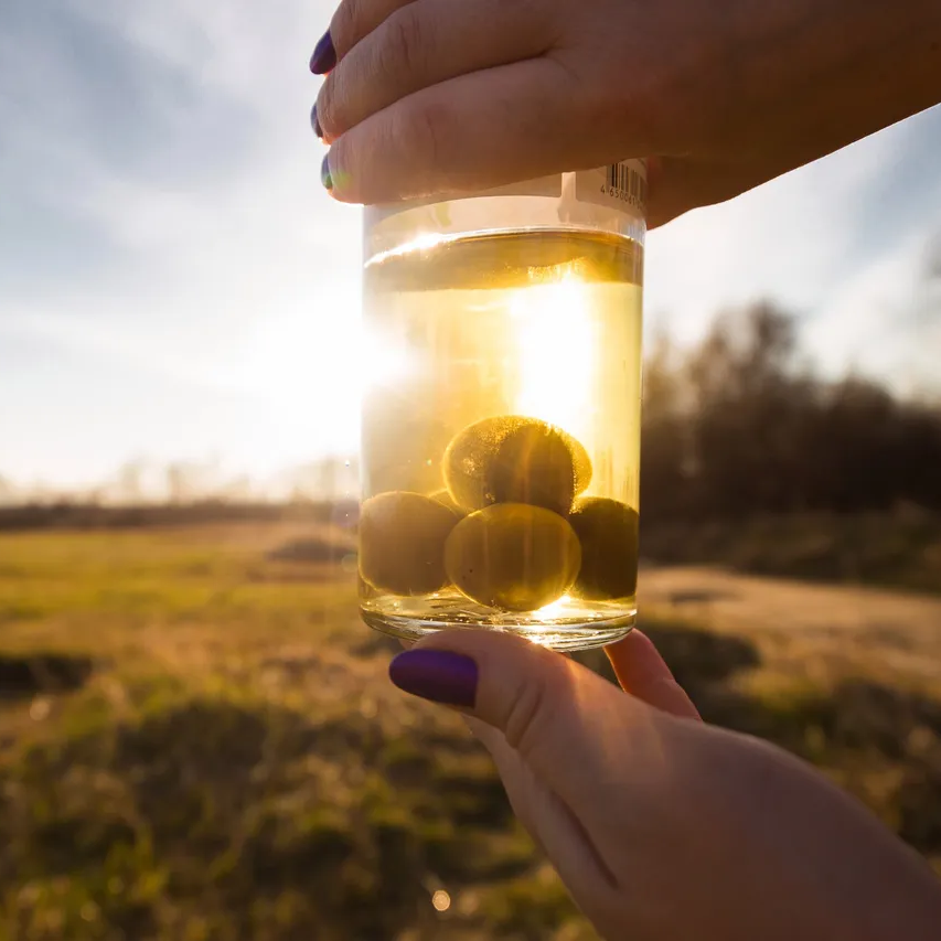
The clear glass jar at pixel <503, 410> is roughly 2.2 inches across.
